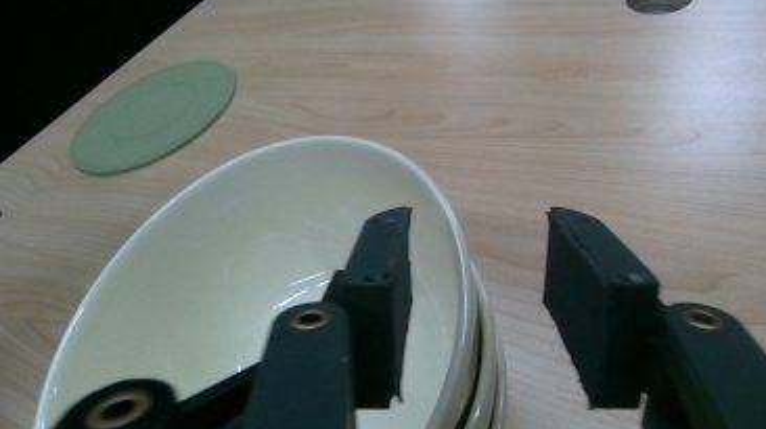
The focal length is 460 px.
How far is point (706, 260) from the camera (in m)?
0.220
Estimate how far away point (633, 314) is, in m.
0.074
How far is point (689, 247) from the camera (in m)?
0.226
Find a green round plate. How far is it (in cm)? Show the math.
Pixel: (158, 114)
Edges: (73, 163), (233, 71)
Size in pixels = √((233 − 73)² + (163 − 71)²) = 185 px
True size ≈ 15.9 cm
Distance = focal length × true size ÷ size in pixels = 460 × 15.9 ÷ 185 = 39.5 cm
